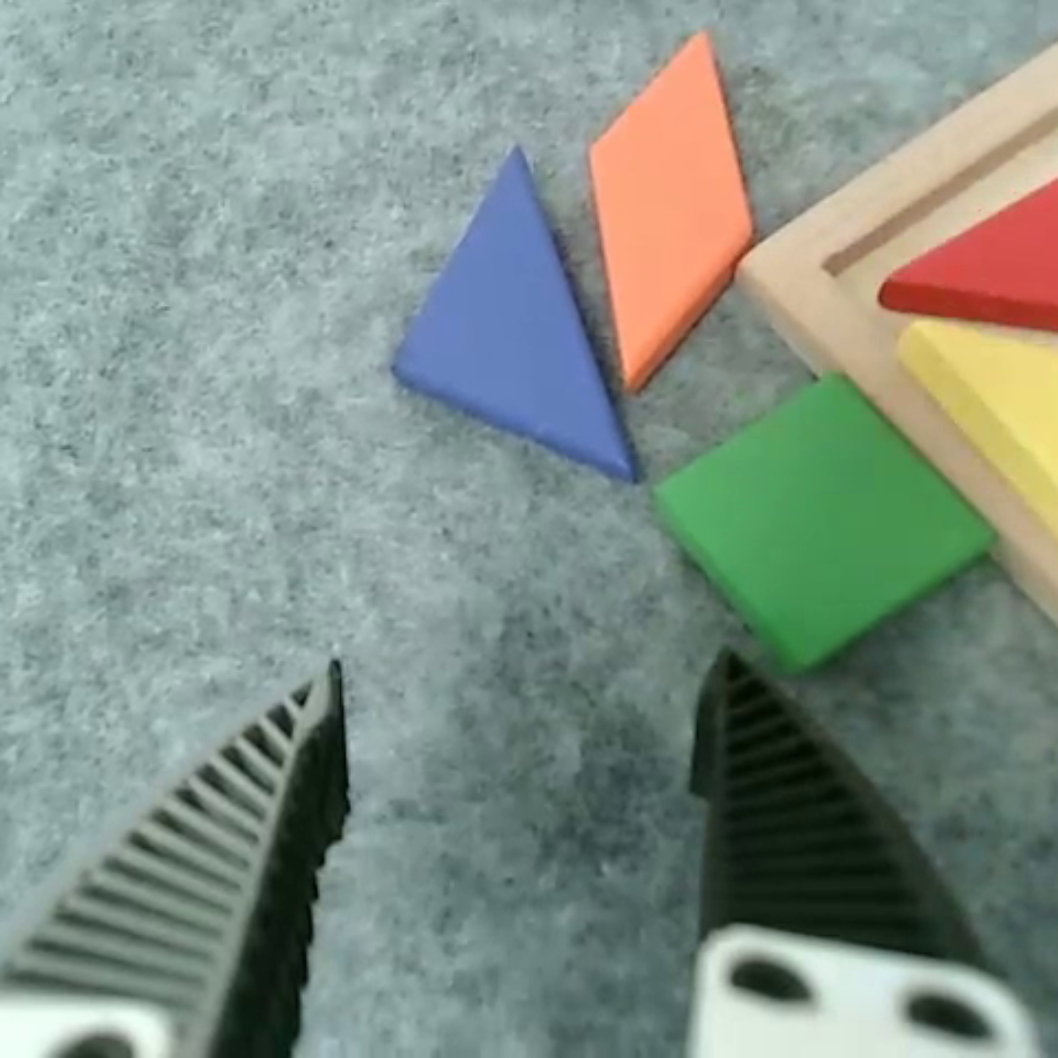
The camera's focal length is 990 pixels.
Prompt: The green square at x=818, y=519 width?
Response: I'd say 36 mm.

